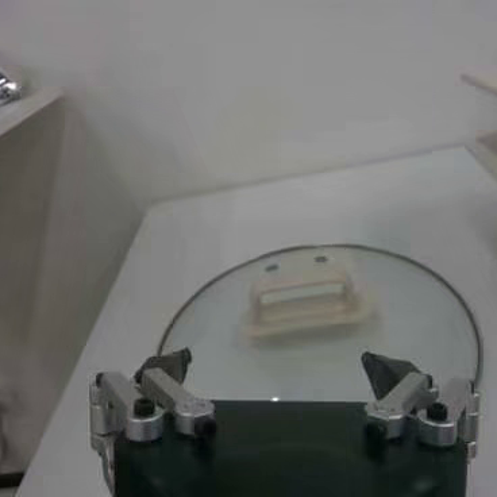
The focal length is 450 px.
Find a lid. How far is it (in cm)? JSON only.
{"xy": [278, 327], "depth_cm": 37.5}
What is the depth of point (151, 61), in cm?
60.8
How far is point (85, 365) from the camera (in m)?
0.429
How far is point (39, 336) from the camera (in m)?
0.885
